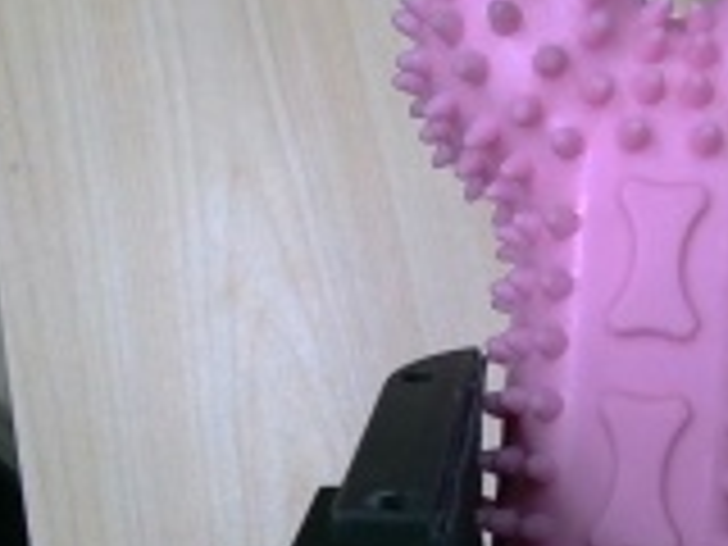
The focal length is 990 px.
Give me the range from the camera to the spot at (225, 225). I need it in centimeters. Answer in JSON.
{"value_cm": 26.2}

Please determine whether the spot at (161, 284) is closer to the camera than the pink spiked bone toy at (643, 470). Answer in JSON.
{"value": false}

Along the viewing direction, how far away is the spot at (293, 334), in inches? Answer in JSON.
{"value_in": 9.8}

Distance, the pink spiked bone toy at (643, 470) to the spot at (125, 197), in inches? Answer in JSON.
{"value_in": 8.5}

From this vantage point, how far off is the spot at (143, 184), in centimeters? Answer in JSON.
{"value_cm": 27.2}

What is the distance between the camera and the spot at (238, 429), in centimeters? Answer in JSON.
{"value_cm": 24.6}

